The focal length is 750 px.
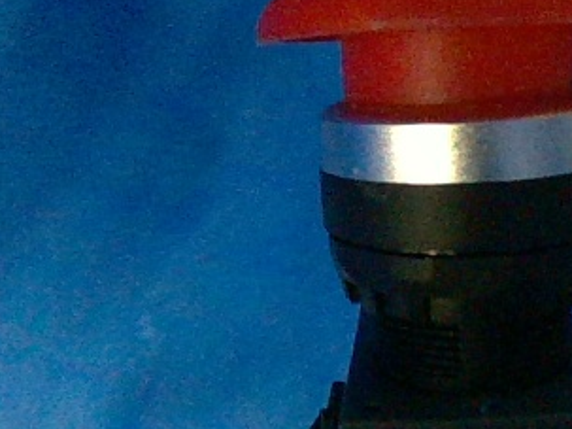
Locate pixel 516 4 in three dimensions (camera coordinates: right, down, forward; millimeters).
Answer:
(20, -18, 65)

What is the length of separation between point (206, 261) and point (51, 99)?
2.23 inches

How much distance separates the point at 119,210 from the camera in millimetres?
203

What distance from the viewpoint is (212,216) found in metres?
0.21

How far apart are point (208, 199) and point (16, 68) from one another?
0.06 meters

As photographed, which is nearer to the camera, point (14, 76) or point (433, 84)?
point (433, 84)

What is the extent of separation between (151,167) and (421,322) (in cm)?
14.3

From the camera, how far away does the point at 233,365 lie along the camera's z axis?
0.20m

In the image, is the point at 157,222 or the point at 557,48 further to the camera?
the point at 157,222

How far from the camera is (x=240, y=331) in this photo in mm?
202

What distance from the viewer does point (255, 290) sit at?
20.4 centimetres

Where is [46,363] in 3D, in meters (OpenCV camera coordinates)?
(-0.059, 0.037, 0.195)

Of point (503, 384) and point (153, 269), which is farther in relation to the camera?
point (153, 269)

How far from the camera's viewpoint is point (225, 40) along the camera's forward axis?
214mm

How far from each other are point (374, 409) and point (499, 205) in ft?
0.08

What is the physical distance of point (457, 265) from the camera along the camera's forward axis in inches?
2.75

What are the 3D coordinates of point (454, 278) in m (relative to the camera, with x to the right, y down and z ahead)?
(0.016, 0.006, 0.070)

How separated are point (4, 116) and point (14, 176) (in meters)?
0.02

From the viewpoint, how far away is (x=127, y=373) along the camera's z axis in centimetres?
19.7

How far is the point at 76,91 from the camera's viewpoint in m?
0.21
